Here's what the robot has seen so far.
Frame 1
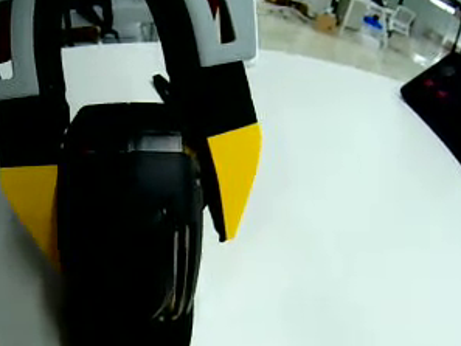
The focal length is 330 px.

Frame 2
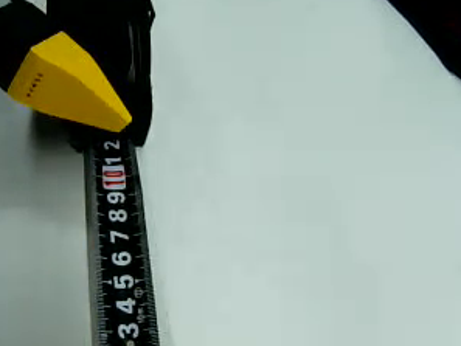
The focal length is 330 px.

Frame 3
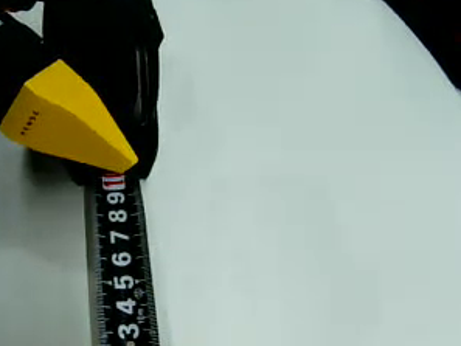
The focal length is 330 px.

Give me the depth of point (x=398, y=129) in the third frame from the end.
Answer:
~35.8 centimeters
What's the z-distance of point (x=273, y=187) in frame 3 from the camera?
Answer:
~17.8 centimeters
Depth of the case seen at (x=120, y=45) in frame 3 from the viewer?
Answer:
~12.7 centimeters
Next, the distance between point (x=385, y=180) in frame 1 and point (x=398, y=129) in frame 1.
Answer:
~12.7 centimeters
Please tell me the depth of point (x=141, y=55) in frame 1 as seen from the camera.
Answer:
~40.3 centimeters
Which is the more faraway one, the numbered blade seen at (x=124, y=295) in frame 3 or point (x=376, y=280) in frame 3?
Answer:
point (x=376, y=280) in frame 3
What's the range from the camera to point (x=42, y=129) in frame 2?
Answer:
~16.8 centimeters
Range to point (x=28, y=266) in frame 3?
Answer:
~12.3 centimeters
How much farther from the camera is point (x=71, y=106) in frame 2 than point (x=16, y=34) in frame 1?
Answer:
3.4 centimeters
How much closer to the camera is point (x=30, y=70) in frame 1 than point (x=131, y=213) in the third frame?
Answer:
3.7 centimeters
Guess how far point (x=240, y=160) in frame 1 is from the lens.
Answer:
~12.5 centimeters
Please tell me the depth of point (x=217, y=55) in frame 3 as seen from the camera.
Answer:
~22.3 centimeters
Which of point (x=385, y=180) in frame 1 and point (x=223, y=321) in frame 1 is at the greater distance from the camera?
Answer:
point (x=385, y=180) in frame 1
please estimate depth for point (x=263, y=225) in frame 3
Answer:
~16.4 centimeters
